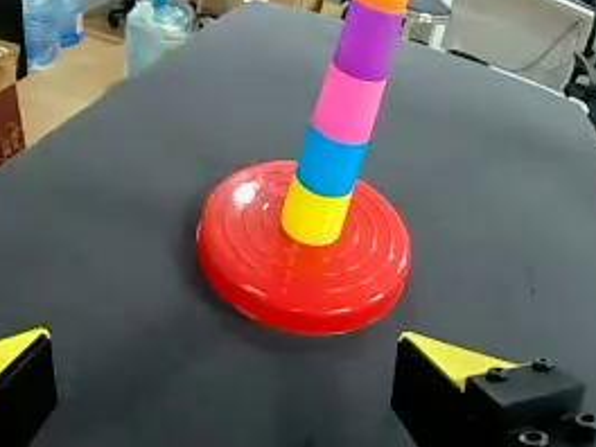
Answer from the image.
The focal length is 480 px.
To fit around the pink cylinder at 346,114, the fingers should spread 3.9 centimeters.
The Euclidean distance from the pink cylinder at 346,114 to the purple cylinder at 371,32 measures 5.5 centimeters.
